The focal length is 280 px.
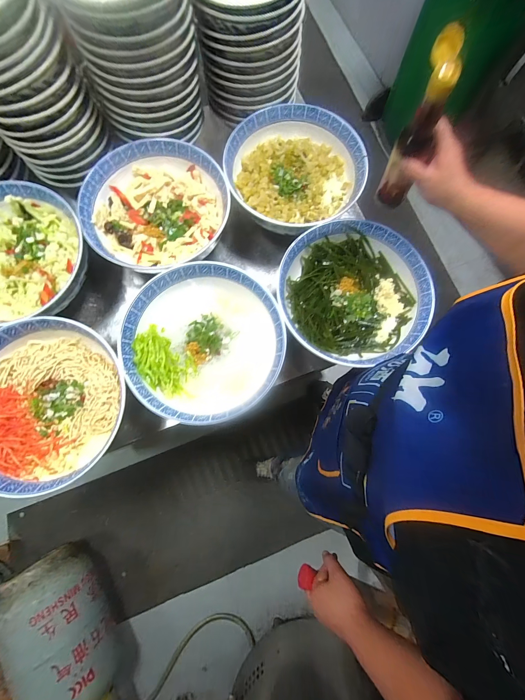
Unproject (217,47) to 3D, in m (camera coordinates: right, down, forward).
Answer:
(-0.086, -0.576, 0.536)

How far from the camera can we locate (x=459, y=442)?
220mm

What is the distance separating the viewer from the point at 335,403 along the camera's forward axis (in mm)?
535

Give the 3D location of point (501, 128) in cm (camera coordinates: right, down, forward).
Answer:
(112.5, -104.2, 132.3)

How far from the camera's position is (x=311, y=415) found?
1.371 metres

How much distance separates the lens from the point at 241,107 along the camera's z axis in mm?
631

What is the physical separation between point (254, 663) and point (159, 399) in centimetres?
121.8

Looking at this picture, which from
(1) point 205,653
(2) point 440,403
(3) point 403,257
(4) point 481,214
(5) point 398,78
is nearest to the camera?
(2) point 440,403

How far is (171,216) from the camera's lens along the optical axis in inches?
24.40

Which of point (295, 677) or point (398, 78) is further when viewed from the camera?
point (398, 78)

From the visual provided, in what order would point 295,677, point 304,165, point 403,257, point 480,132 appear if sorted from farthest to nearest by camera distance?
point 480,132 → point 295,677 → point 304,165 → point 403,257

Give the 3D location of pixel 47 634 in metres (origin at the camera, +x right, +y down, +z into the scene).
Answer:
(-0.680, 0.902, 0.892)

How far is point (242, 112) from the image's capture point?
2.117 feet

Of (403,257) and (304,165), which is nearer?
(403,257)

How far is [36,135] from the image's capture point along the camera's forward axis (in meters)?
0.529

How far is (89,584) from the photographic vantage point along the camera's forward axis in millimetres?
1048

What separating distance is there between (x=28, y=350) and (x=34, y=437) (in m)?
0.166

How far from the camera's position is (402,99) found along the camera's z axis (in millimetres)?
1710

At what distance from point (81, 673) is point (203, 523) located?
1.830ft

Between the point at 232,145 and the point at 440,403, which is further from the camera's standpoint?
the point at 232,145

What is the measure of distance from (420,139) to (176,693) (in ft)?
6.392

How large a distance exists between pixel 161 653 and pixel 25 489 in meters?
1.203

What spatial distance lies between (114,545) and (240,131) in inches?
63.00
